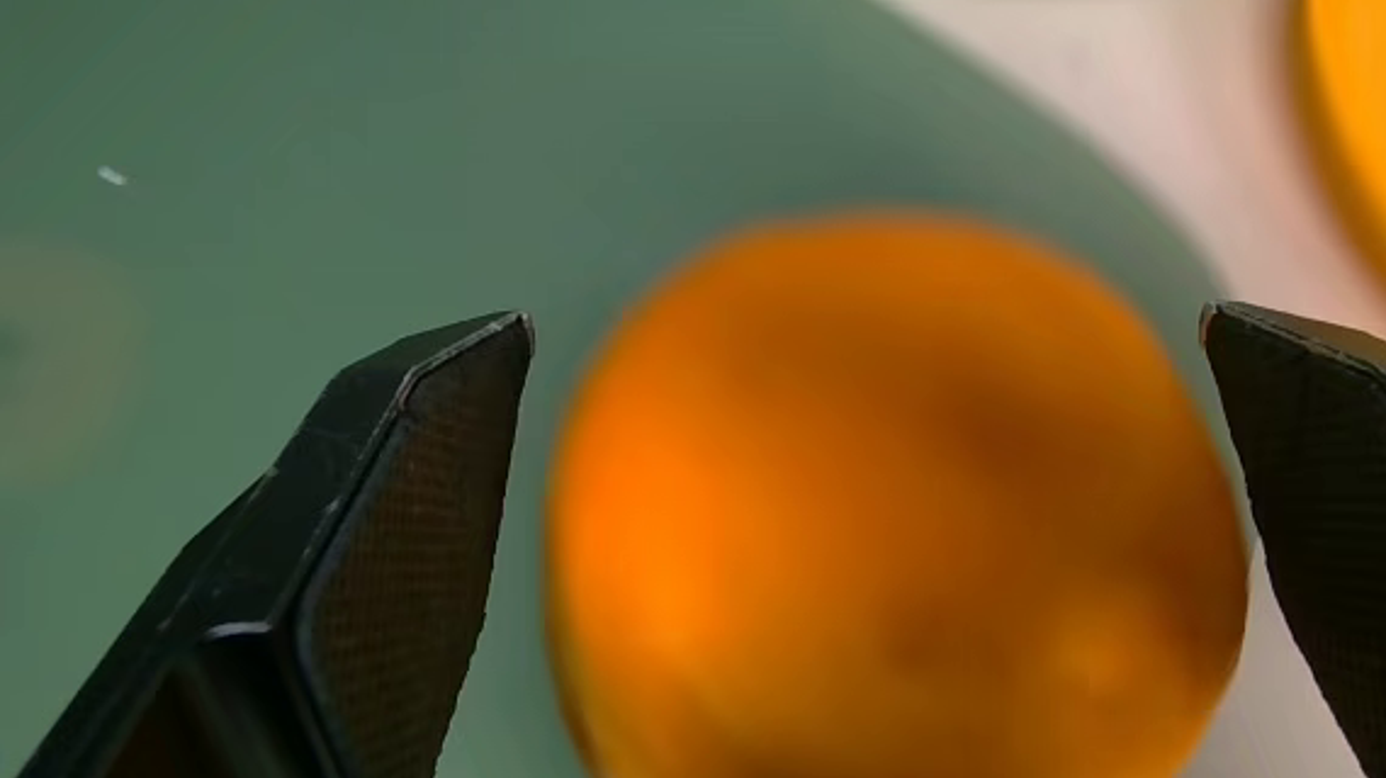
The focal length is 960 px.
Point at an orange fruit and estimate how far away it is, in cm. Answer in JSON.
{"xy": [900, 562], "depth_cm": 8.5}
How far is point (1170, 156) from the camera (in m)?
0.173
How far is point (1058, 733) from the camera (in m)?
0.082
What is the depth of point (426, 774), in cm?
7.3
